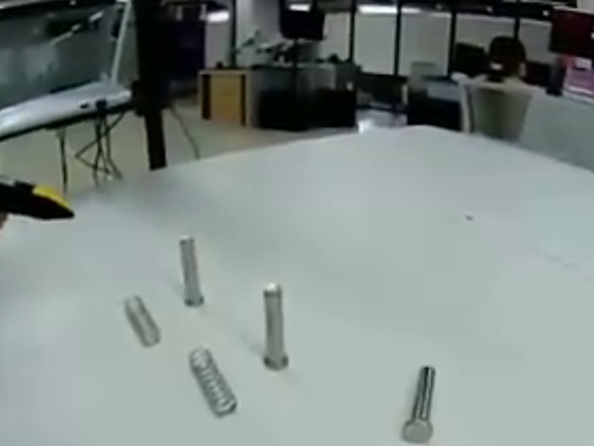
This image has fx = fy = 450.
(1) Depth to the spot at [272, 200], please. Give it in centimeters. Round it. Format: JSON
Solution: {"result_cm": 61}
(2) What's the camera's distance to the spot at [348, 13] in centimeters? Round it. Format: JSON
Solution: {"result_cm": 545}
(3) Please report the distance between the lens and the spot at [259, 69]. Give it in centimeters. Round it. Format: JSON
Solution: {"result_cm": 529}
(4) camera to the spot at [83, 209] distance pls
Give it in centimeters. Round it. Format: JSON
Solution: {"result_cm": 62}
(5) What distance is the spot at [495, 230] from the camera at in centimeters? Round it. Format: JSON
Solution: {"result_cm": 53}
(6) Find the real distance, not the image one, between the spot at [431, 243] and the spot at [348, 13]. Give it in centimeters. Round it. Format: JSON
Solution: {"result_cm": 571}
